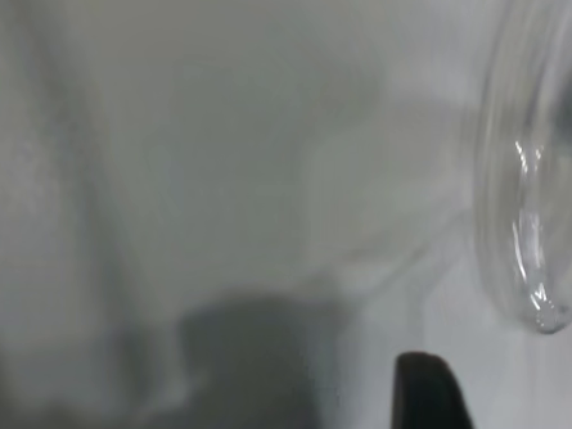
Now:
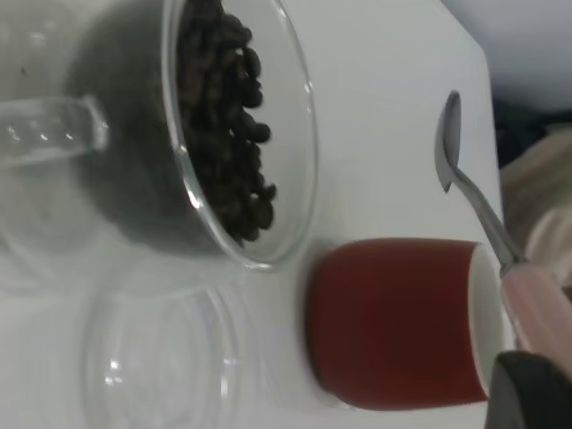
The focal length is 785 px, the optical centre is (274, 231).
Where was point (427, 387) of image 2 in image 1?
out of view
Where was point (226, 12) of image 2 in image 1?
out of view
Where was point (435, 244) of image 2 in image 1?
out of view
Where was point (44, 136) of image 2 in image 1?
out of view
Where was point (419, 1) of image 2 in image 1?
out of view
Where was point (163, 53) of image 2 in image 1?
out of view
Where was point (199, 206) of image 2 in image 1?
out of view
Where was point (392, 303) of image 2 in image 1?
out of view
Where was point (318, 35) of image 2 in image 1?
out of view
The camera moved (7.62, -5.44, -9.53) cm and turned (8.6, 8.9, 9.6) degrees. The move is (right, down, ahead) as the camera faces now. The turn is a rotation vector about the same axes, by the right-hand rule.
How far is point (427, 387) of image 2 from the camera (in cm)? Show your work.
Match in image 1: out of view, so can't triangulate
Depth ~ 38.9 cm
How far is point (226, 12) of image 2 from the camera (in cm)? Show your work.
Match in image 1: out of view, so can't triangulate
Depth ~ 22.1 cm
